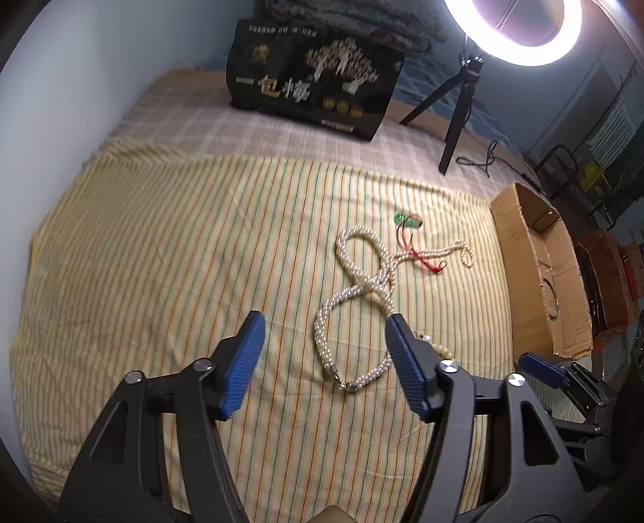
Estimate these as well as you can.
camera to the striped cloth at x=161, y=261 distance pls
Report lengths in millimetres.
About 186mm from the camera.

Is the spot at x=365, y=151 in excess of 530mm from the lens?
No.

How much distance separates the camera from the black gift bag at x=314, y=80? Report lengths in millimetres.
Its depth is about 269mm.

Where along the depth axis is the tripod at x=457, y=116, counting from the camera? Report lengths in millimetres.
Around 293mm.

